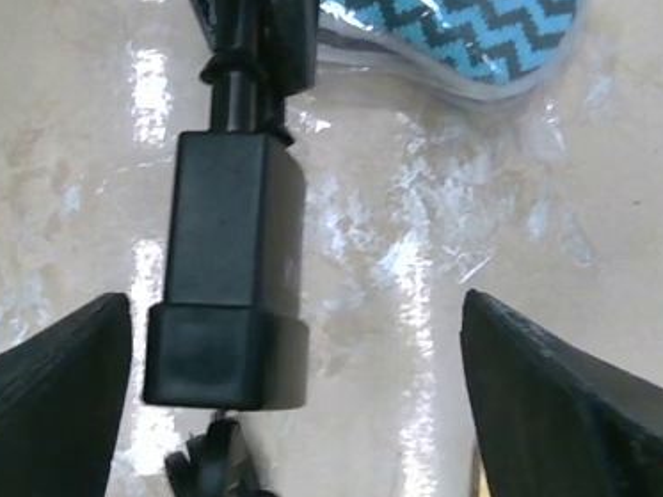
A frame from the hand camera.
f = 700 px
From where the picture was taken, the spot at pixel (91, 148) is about 36cm away.
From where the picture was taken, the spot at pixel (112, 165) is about 36cm away.
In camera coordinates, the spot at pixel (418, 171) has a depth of 35cm.
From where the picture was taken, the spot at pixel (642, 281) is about 35cm away.
